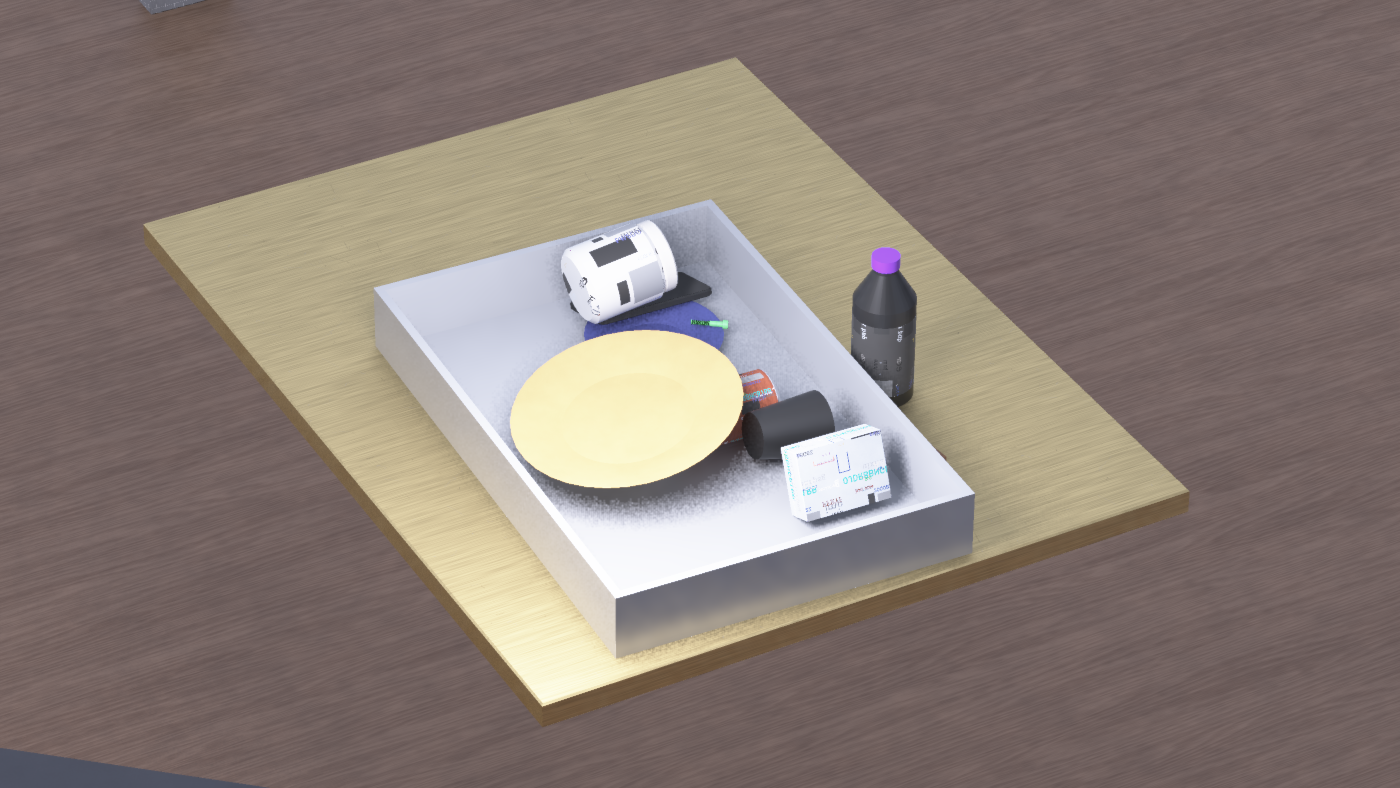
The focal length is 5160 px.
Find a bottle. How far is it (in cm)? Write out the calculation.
Pixel: (886, 326)
Edge pixels: (881, 388), (886, 247)
Span in the image = √((886 - 881)² + (388 - 247)²) = 141 px
Real span ≈ 15.6 cm
Distance from the camera = focal length × real span / span in the image = 5160 × 15.6 / 141 = 570.9 cm
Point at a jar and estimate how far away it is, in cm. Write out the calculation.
Pixel: (619, 271)
Edge pixels: (568, 291), (670, 250)
Span in the image = √((670 - 568)² + (291 - 250)²) = 110 px
Real span ≈ 11.7 cm
Distance from the camera = focal length × real span / span in the image = 5160 × 11.7 / 110 = 548.8 cm
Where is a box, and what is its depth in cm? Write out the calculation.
Pixel: (836, 472)
Edge pixels: (787, 486), (884, 459)
Span in the image = √((884 - 787)² + (486 - 459)²) = 101 px
Real span ≈ 10.6 cm
Distance from the camera = focal length × real span / span in the image = 5160 × 10.6 / 101 = 541.5 cm
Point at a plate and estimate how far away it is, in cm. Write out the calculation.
Pixel: (626, 408)
Edge pixels: (511, 429), (742, 388)
Span in the image = √((742 - 511)² + (429 - 388)²) = 235 px
Real span ≈ 24.1 cm
Distance from the camera = focal length × real span / span in the image = 5160 × 24.1 / 235 = 529.2 cm
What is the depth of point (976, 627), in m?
6.49
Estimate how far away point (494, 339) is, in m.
5.53
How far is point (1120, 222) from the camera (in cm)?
724.8
